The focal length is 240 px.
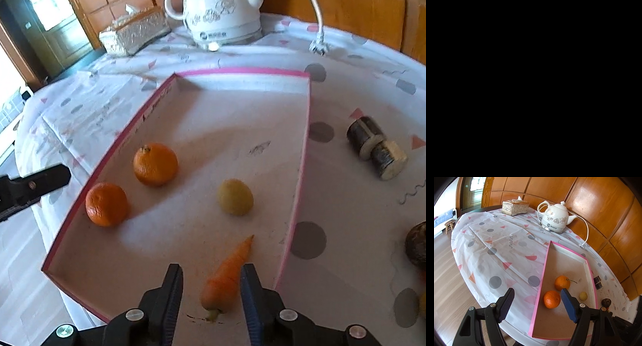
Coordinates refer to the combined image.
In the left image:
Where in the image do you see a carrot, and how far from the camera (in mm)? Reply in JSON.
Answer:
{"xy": [227, 274], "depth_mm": 143}

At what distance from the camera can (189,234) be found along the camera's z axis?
0.184 m

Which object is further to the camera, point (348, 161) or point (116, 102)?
point (116, 102)

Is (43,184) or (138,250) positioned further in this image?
(138,250)

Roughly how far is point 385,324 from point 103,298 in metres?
0.227

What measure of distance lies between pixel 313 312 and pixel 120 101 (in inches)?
16.13

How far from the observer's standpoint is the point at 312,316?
0.127 m

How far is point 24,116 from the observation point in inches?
19.43

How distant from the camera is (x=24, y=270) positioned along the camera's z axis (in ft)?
2.747

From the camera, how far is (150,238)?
190 mm

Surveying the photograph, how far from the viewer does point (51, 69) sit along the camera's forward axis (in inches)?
119.98

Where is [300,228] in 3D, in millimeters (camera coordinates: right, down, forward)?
(68, 42, 170)

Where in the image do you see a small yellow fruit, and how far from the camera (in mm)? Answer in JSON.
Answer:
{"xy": [235, 197], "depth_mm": 173}

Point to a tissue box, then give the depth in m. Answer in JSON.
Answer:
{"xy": [136, 33], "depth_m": 0.543}

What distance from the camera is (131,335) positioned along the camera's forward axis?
0.060 meters

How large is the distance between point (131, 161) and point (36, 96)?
1.913 feet

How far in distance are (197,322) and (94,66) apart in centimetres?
74.8

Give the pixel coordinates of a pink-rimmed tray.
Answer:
[301, 138]

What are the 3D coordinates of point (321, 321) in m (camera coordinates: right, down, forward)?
(0.075, 0.098, 0.123)

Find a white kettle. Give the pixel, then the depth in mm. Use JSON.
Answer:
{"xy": [224, 6], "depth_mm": 362}

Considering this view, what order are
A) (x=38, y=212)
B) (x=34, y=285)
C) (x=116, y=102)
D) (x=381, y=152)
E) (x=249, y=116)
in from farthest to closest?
1. (x=34, y=285)
2. (x=116, y=102)
3. (x=38, y=212)
4. (x=249, y=116)
5. (x=381, y=152)

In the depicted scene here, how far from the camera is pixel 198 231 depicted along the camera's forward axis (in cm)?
18.4
